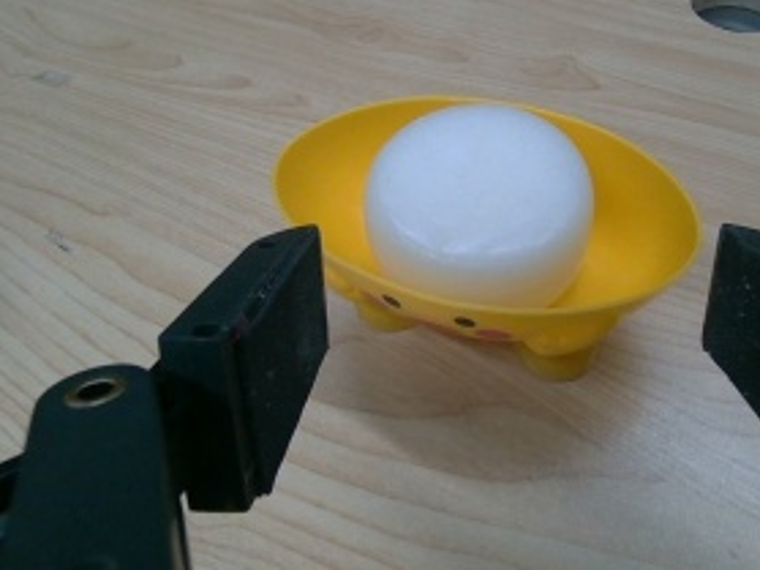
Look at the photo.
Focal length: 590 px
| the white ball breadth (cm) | 6 |
